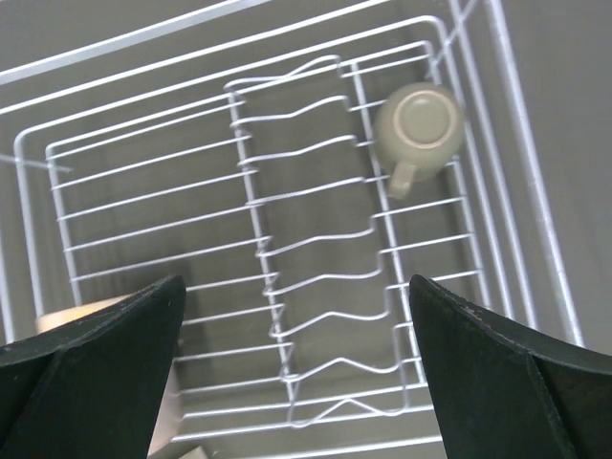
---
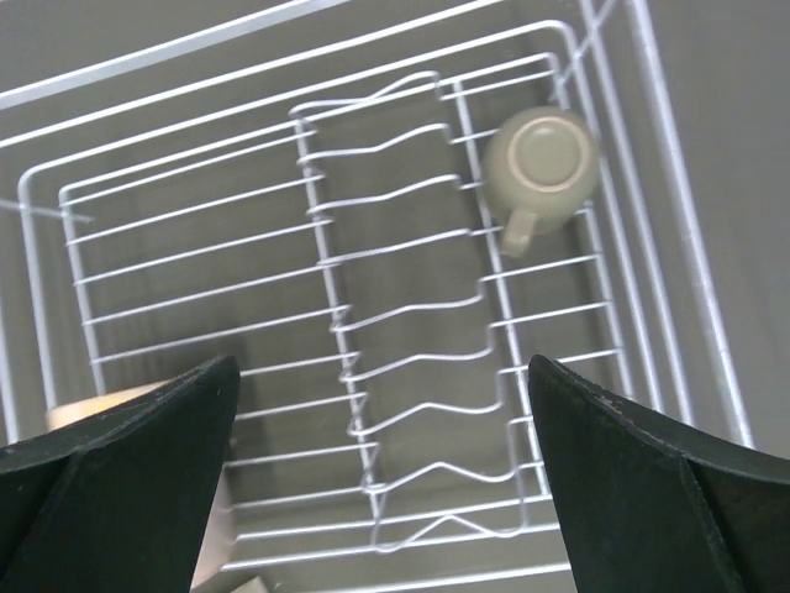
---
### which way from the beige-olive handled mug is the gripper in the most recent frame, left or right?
Left

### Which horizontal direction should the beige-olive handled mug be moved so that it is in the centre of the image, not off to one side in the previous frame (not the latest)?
Left

